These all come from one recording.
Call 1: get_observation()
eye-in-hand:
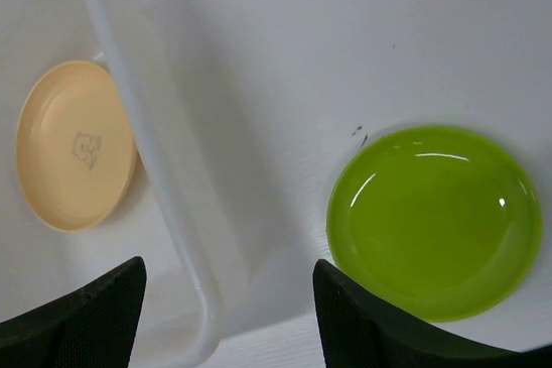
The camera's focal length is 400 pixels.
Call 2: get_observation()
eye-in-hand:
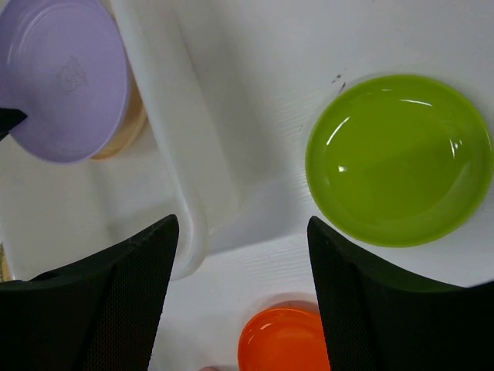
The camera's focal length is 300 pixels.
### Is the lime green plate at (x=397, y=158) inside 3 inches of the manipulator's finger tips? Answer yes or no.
no

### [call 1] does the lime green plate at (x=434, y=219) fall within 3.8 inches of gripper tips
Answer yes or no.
no

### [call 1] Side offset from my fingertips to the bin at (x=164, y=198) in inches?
left by 2.0

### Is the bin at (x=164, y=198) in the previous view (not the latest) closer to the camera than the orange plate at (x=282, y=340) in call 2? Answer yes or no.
yes

